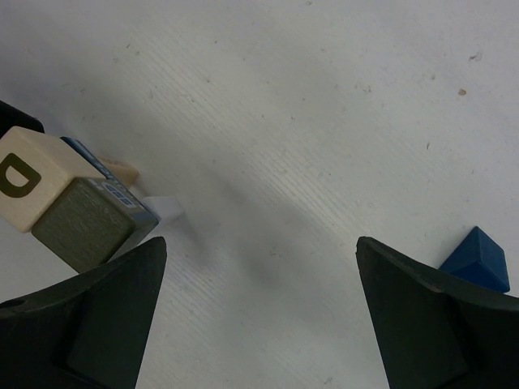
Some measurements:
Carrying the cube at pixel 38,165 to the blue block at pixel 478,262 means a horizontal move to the right in the frame.
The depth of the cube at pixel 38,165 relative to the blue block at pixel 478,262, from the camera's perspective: closer.
